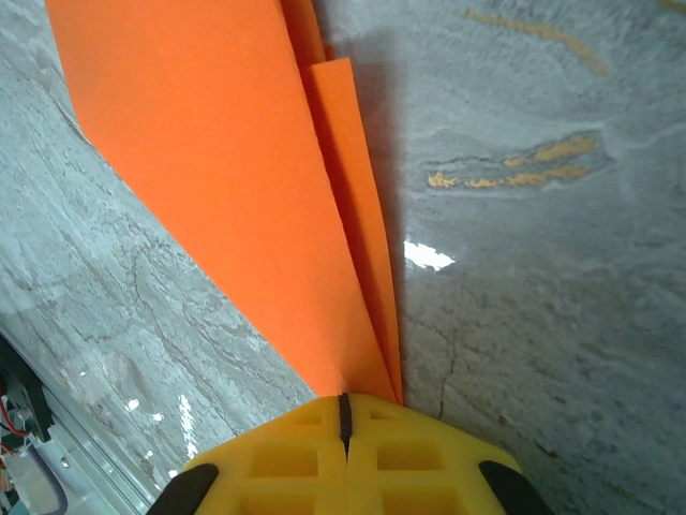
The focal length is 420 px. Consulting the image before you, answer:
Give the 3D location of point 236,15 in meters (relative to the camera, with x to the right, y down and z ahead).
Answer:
(-0.019, -0.042, 0.072)

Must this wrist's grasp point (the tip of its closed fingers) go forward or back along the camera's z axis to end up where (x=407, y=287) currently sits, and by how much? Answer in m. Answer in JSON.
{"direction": "back", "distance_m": 0.019}

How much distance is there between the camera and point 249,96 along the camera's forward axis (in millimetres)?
78

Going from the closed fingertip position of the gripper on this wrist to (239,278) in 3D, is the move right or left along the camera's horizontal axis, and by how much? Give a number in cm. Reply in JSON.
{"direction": "left", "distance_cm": 2.7}

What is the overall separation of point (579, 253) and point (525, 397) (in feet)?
0.09

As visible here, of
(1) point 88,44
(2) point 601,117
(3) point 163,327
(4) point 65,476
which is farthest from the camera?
(4) point 65,476

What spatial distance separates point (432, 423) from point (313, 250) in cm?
3.9

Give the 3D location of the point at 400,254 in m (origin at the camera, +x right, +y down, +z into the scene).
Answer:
(0.010, -0.001, 0.073)

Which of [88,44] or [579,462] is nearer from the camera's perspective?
[579,462]

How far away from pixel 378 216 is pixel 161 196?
2.76 inches

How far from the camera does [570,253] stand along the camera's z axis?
0.182ft

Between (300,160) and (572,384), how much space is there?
0.187ft

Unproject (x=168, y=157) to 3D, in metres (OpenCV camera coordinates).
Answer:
(-0.044, -0.025, 0.104)

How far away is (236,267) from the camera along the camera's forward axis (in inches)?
4.03

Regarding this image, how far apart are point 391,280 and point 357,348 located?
0.70 inches

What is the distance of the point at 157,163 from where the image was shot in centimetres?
10.8

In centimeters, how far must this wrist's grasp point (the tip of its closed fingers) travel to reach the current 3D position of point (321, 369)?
1.2

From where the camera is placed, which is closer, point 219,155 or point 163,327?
point 219,155

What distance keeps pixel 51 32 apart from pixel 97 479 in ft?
0.99

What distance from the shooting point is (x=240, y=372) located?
0.12 meters

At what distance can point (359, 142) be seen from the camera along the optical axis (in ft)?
0.22

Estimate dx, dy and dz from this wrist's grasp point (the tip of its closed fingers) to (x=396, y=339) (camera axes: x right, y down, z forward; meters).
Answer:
(0.009, -0.020, -0.015)

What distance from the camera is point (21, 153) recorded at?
0.17m

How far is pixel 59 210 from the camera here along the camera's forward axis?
16.7 centimetres

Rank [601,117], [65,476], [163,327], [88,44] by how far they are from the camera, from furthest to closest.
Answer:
[65,476], [163,327], [88,44], [601,117]

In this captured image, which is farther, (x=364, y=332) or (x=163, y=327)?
(x=163, y=327)

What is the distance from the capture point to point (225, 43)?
7.6 centimetres
